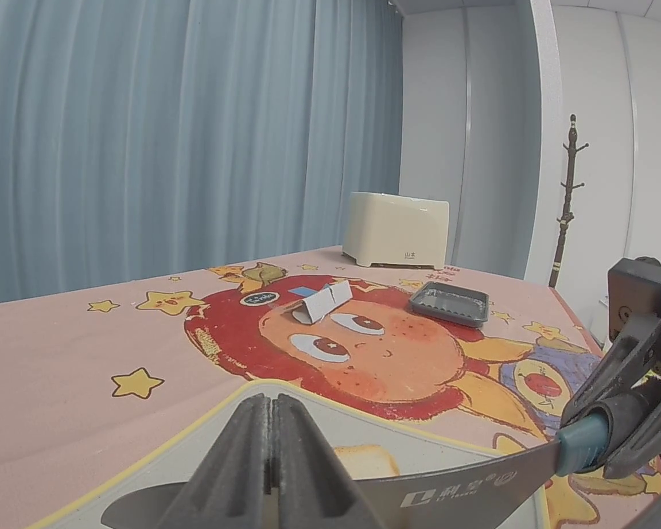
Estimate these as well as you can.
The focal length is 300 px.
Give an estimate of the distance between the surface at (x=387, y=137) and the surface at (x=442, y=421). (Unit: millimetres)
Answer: I get 2583mm.
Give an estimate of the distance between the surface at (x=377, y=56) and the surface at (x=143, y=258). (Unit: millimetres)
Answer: I get 2286mm.
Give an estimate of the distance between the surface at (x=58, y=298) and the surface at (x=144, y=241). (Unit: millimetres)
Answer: I get 644mm.
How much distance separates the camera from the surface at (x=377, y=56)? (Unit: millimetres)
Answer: Looks like 2093mm.
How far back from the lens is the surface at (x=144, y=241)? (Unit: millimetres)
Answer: Looks like 833mm.
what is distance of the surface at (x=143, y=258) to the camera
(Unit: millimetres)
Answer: The camera is 840mm from the surface at (x=143, y=258).
